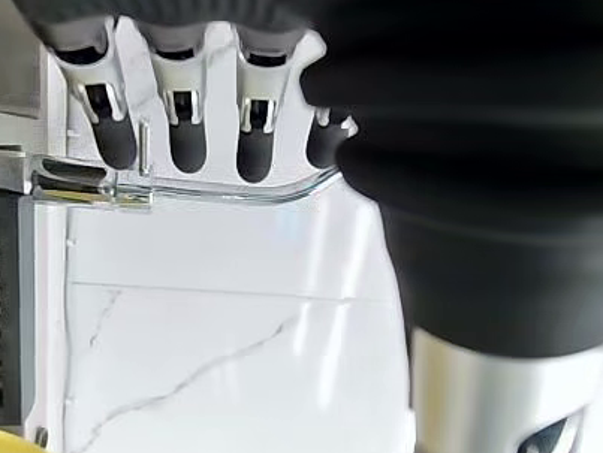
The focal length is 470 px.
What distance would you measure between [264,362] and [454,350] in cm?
58.2

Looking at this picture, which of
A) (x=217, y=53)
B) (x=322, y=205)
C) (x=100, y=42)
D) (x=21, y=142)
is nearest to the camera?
(x=100, y=42)

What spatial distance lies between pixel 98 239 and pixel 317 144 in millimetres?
441

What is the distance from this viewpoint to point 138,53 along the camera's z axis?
503 mm

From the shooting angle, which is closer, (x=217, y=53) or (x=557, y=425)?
(x=557, y=425)

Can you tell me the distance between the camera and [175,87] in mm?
156

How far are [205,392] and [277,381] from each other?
99 millimetres

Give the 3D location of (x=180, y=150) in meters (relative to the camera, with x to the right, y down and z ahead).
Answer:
(-0.050, -0.031, 0.191)

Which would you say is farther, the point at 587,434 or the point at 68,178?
the point at 587,434

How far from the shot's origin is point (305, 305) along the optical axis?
1.992 ft

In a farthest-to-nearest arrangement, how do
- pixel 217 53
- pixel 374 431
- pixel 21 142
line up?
pixel 374 431, pixel 217 53, pixel 21 142

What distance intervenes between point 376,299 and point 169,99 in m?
0.502

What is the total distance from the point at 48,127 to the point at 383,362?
19.64 inches

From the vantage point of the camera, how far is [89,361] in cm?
56.5

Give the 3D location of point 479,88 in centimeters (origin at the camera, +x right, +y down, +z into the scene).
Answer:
(1.8, -1.4, 5.1)

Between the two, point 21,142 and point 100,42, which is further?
point 21,142

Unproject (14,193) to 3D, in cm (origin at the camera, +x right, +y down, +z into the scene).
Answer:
(-22.7, -2.6, 35.3)

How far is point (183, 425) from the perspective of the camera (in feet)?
2.008

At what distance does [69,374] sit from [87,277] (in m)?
0.134

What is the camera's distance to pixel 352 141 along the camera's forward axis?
0.068m

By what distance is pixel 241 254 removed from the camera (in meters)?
0.576

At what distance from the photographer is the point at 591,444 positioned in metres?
0.709

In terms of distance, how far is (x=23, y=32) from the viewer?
37.7 cm
